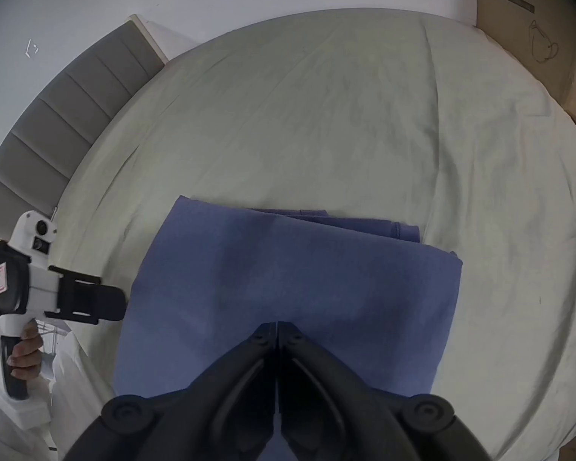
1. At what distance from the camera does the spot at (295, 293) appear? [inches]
Approximately 4.6 inches.
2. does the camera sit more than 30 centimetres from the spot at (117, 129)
Yes.
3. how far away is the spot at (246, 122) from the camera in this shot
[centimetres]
Approximately 24.8 centimetres.
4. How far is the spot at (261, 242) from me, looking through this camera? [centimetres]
Approximately 13.6 centimetres.
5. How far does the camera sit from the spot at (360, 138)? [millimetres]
Approximately 190 millimetres.
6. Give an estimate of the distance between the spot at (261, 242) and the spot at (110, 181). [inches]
Approximately 15.0 inches.
